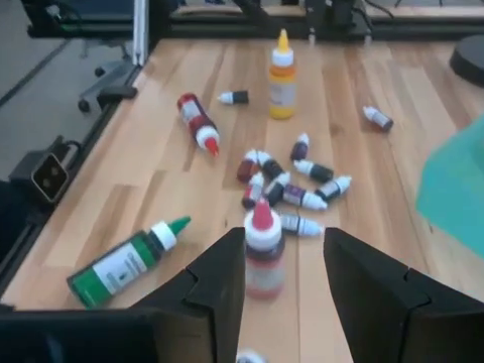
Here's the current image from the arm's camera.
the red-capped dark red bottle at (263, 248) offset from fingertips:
left: 4 mm, down: 70 mm and forward: 107 mm
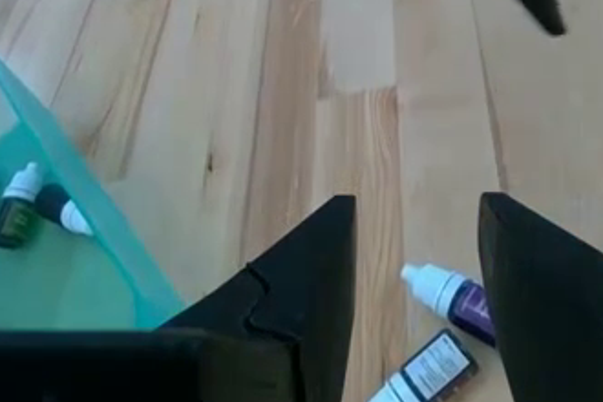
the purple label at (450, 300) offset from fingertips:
right: 20 mm, down: 81 mm and forward: 86 mm
